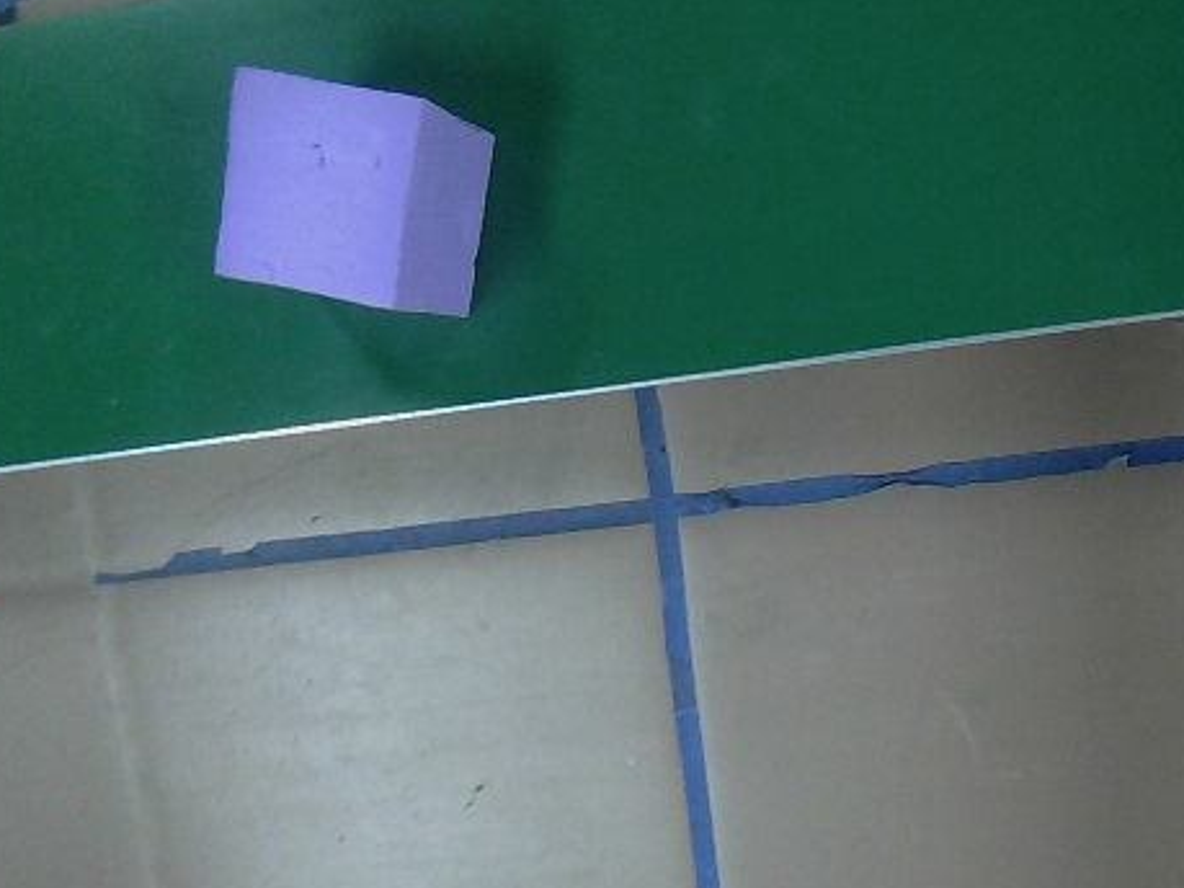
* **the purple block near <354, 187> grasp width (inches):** 3
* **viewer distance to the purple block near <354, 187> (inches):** 14
